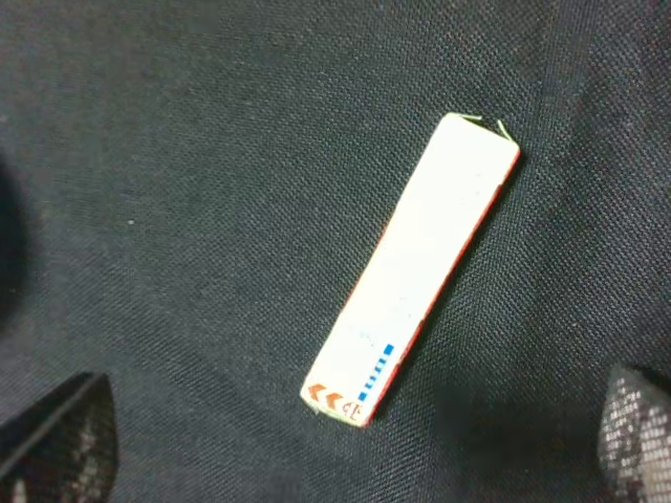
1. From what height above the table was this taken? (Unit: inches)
9.9in
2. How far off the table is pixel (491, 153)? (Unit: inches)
0.6in
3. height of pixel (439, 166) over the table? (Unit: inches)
0.7in
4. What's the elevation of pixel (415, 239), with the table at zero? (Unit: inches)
0.7in
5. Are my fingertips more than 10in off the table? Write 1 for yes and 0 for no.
0
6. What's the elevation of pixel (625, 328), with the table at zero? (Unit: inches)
0.0in
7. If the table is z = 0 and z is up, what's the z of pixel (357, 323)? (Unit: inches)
0.7in
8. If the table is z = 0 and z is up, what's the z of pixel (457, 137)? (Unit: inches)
0.7in
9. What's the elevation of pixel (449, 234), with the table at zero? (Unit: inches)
0.6in
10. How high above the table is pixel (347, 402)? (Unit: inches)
0.6in
